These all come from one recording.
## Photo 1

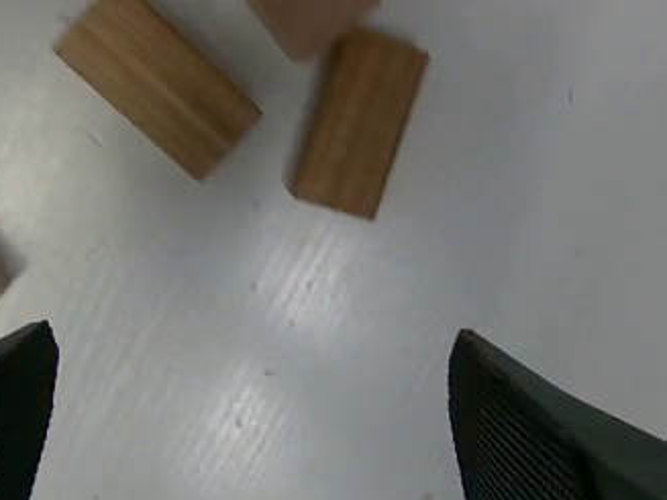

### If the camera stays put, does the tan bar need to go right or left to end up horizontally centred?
right

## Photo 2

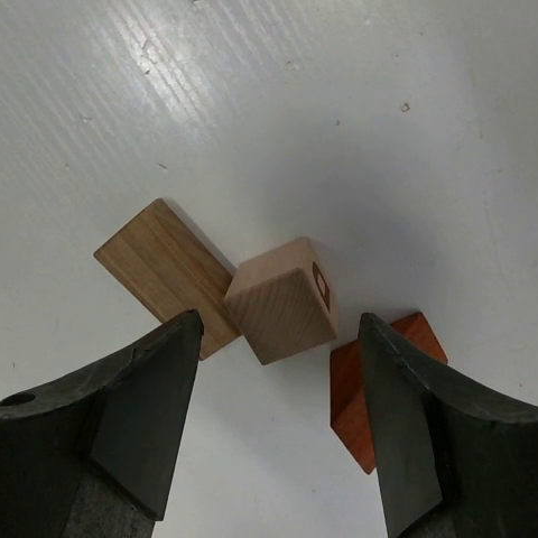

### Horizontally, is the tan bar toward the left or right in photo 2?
left

